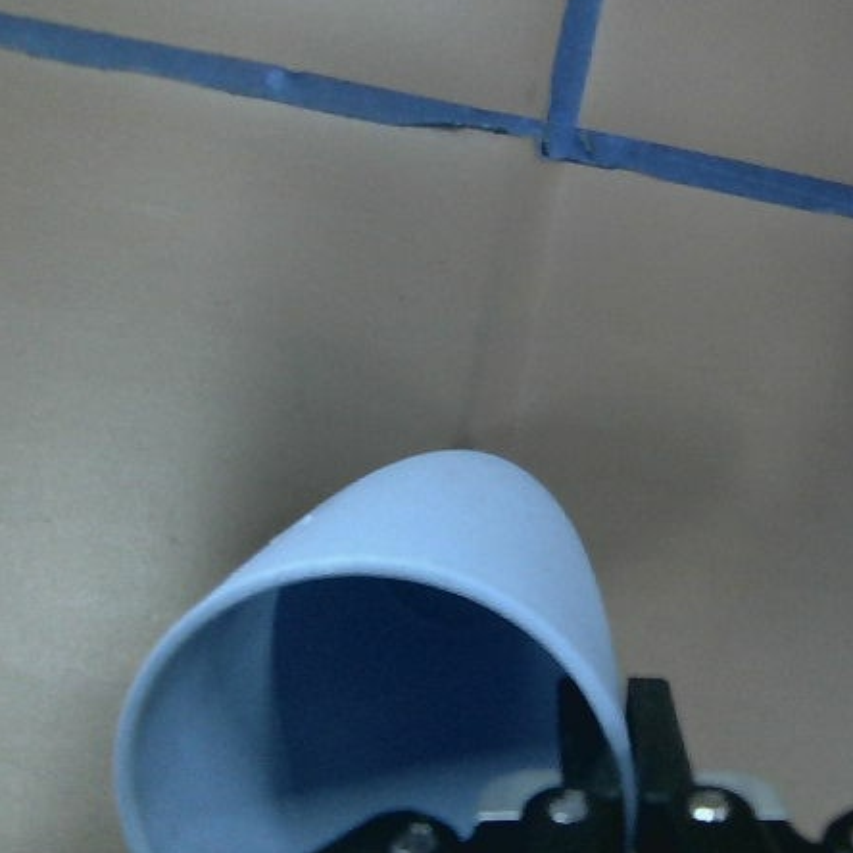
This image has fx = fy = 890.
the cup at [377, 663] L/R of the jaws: Left.
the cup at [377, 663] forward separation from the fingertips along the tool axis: 5.0 cm.
